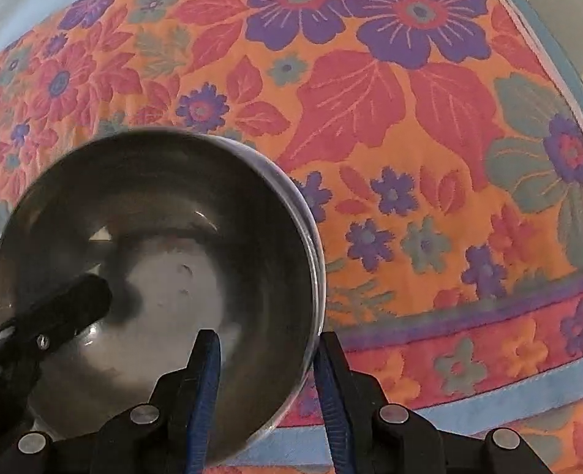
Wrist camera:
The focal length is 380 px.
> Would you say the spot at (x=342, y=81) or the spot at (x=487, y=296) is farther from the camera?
Probably the spot at (x=342, y=81).
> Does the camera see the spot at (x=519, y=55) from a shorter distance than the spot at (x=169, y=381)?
No
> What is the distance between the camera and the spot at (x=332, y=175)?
It's 21.6 centimetres away.
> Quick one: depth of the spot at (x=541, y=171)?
Approximately 18.7 centimetres.
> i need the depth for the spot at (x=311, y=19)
About 25.3 centimetres.
